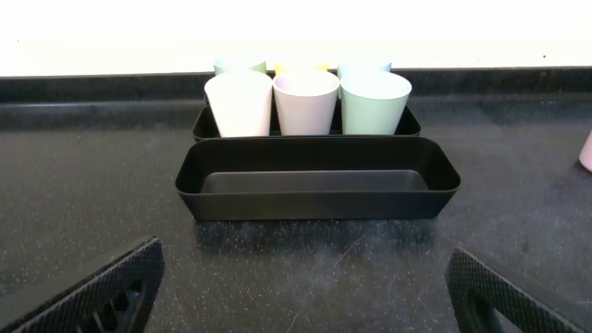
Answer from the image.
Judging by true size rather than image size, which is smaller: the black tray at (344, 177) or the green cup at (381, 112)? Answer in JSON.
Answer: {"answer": "green cup"}
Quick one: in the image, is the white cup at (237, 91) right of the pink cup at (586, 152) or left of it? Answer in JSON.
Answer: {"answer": "left"}
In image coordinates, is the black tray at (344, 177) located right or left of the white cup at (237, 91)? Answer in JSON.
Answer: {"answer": "right"}
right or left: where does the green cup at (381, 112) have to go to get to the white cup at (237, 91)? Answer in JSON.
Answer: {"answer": "left"}
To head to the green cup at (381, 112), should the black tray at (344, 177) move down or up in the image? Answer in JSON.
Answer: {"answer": "up"}
